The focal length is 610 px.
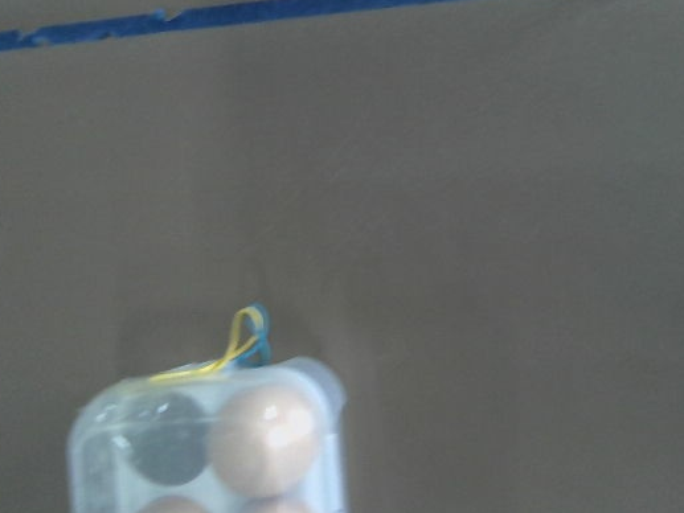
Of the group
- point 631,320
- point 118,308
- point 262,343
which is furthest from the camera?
point 118,308

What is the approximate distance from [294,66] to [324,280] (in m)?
0.101

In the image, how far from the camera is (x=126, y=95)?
30.4cm

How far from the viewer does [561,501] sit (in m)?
0.261

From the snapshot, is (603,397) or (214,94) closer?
(603,397)

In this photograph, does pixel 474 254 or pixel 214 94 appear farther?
pixel 214 94

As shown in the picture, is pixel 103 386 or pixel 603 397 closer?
pixel 603 397

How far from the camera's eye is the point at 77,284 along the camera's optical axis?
0.313 meters

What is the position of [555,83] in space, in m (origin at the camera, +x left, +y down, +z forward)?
(-0.091, -0.074, 0.257)

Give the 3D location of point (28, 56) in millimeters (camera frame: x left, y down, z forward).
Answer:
(160, -103, 316)

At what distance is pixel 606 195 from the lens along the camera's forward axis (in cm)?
25.4

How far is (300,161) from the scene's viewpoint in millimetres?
284

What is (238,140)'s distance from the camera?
0.291 m

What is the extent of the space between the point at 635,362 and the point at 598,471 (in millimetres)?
49

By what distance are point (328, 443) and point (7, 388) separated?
0.178 metres

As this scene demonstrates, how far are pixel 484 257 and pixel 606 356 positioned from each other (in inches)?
2.57

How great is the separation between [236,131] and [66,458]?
18.4 cm

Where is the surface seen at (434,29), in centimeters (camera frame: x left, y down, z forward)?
(-4.1, -10.1, 26.8)

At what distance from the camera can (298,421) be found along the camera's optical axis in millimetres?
239

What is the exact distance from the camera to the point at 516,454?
26.4 cm

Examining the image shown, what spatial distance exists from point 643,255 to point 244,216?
17.8 centimetres

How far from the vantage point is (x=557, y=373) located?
0.854 feet

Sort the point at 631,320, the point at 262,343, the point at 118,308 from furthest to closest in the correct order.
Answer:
the point at 118,308
the point at 262,343
the point at 631,320
